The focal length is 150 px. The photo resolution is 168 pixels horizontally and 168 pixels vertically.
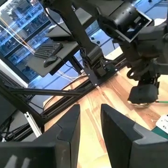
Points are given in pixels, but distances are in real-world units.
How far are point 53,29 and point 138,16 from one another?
1.26 m

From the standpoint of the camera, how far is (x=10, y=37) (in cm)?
337.6

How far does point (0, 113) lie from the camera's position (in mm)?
2826

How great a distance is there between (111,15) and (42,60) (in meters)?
1.02

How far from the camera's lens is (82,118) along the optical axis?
0.60 m

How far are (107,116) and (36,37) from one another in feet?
12.27

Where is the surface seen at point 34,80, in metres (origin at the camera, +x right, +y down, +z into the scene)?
(-1.217, -0.097, 3.670)

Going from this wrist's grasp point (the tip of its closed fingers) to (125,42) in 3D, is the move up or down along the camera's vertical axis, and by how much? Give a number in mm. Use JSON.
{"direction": "up", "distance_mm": 110}

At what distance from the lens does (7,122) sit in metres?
2.88

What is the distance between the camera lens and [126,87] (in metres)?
0.58

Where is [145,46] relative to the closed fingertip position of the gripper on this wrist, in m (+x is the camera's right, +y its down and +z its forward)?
(0.120, -0.097, 0.208)

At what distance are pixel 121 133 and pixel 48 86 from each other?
10.009 ft

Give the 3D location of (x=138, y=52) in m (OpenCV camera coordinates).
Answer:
(0.120, -0.071, 0.344)

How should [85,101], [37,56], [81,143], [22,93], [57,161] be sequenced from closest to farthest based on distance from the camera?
[57,161] → [81,143] → [22,93] → [85,101] → [37,56]

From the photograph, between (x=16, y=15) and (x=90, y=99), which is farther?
(x=16, y=15)

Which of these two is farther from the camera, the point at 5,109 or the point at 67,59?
the point at 5,109

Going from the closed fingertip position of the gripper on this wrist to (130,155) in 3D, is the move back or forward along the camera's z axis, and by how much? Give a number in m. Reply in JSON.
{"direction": "back", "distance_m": 0.047}

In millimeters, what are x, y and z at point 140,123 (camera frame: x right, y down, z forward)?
(164, 116, 446)

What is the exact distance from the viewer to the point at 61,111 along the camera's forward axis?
711 mm

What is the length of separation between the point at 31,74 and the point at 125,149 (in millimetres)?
3921

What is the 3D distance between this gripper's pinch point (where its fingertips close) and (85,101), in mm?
559

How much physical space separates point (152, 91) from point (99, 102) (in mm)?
272

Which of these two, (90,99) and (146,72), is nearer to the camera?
(146,72)

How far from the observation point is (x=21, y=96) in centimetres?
63.7

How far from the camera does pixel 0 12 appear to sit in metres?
3.15

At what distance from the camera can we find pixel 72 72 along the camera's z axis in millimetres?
2805

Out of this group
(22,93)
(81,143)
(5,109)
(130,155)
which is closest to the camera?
(130,155)
